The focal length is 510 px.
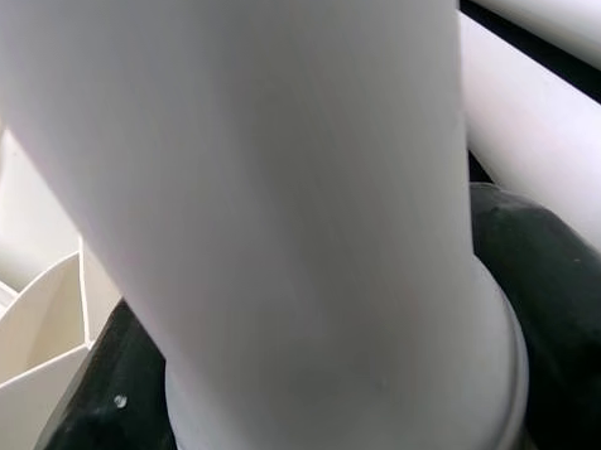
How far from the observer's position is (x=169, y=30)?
4.4 centimetres

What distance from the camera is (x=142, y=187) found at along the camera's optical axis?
5.4cm

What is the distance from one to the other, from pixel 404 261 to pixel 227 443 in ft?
0.098

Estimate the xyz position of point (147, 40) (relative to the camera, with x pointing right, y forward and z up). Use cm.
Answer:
(-1.4, 4.5, 1.6)

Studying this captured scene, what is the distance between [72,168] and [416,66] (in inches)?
1.54

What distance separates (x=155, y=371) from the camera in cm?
6.4

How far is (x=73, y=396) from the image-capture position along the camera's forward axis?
63 mm

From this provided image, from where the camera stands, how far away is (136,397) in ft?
0.202

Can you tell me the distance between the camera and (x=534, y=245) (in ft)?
0.212

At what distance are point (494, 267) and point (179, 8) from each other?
4.8 cm

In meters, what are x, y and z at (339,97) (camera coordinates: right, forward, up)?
(0.004, 0.049, 0.012)

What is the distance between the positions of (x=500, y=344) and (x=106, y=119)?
5.0 centimetres

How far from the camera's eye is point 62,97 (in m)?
0.051

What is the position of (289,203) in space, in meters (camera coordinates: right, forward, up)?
(-0.001, 0.053, 0.002)

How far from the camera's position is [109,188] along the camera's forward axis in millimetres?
56

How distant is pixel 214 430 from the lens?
2.41 inches
